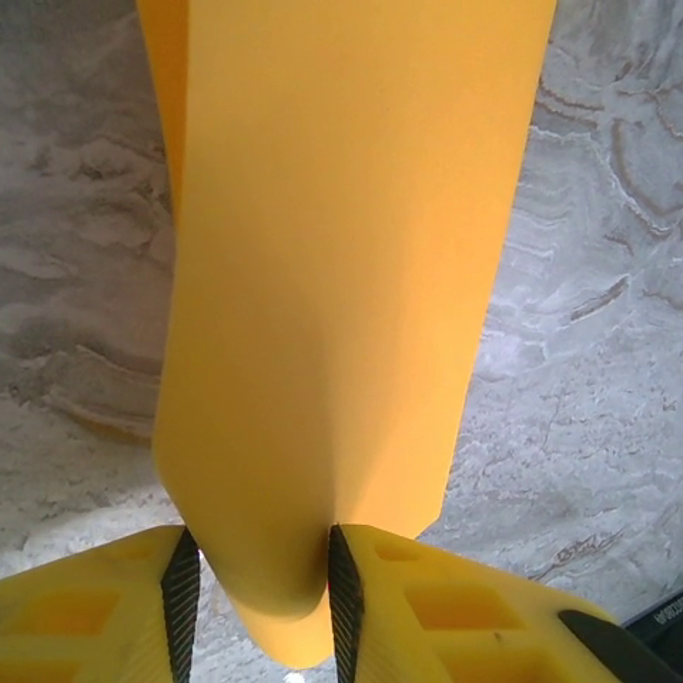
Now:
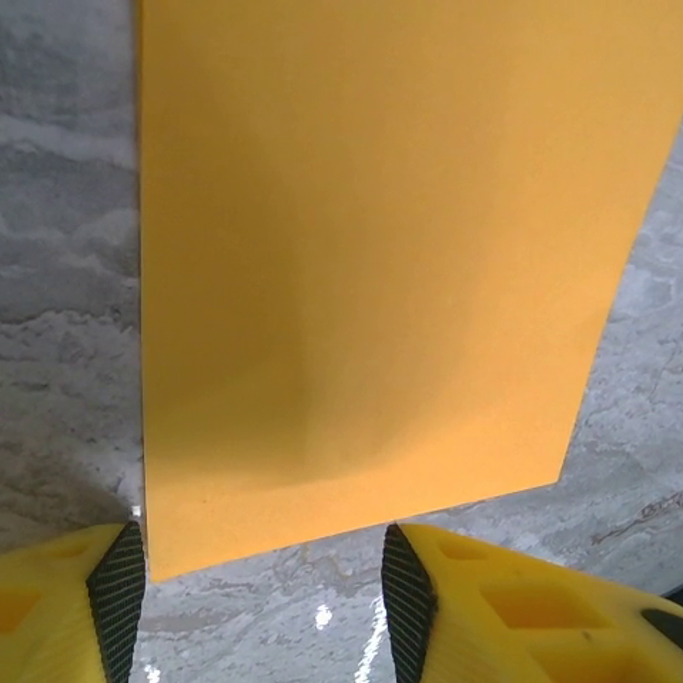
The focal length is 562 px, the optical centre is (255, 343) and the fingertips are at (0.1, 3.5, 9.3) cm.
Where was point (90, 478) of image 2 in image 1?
out of view
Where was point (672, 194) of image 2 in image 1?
[526, 271]
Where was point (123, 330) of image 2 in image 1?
[21, 404]
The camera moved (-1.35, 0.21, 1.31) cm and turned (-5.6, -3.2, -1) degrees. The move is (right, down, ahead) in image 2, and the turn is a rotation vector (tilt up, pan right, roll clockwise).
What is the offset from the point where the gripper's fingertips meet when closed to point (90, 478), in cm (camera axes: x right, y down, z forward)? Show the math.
Same point in image 1: out of view, so can't triangulate
Estimated depth ≈ 8.4 cm
Right of the camera = (x - centre x) · depth / focal length = (90 - 255) · 8.4 / 562 = -2.5 cm
Down from the camera = (y - centre y) · depth / focal length = (478 - 343) · 8.4 / 562 = 2.0 cm
Offset = (right, down, depth) - fingertips = (-2.5, 2.0, 8.4) - (0.1, 3.5, 9.3) = (-2.6, -1.5, -0.9) cm
Between the fingers? maybe
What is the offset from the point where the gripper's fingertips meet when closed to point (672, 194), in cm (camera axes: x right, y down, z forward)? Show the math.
Same point in image 1: (526, 271)
Lens distortion: small
Without the rotation = (526, 271) rotated by (5.6, 3.2, 1) degrees = (573, 217)
Parallax in x = 573 - 672 = -99 px
Pixels from centre = 573 - 255 = 318 px
Depth = (focal length · move right - pixels from centre · move ahead) / parallax = (562 · (-1.35) - 318 · 1.31) / (-99) = (-758.7 - 416.58) / (-99) = -1175.28 / (-99) = 11.9 cm
Right of the camera ≈ 9.0 cm
Down from the camera ≈ -3.2 cm
Offset = (right, down, depth) - fingertips = (9.0, -3.2, 11.9) - (0.1, 3.5, 9.3) = (8.9, -6.7, 2.6) cm
Between the fingers? no
